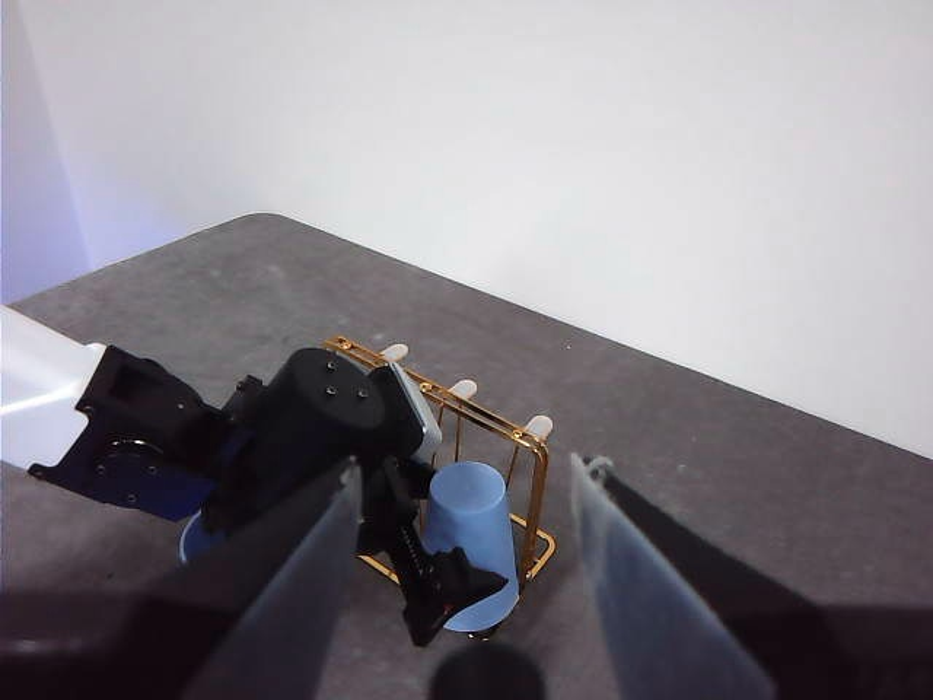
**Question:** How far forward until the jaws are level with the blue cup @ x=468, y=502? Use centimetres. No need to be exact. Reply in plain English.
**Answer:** Roughly 29 cm ahead of the tips.

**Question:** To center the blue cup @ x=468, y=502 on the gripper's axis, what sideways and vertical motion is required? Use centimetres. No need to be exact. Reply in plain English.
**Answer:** You'd move 1 cm left and 20 cm down.

